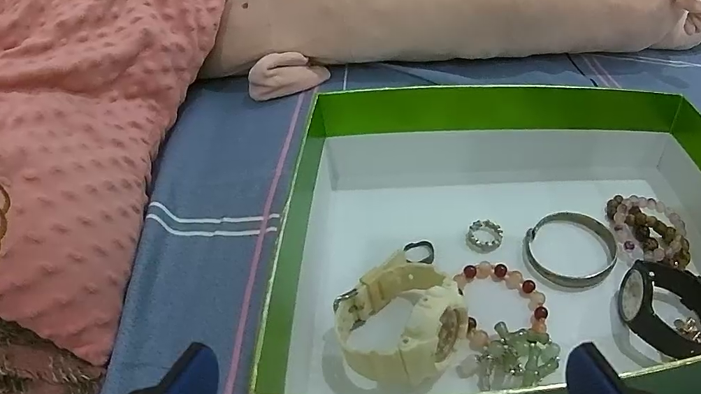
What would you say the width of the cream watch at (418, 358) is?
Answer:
Looks like 6.2 centimeters.
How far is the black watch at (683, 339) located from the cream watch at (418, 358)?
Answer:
Looks like 14.0 centimeters.
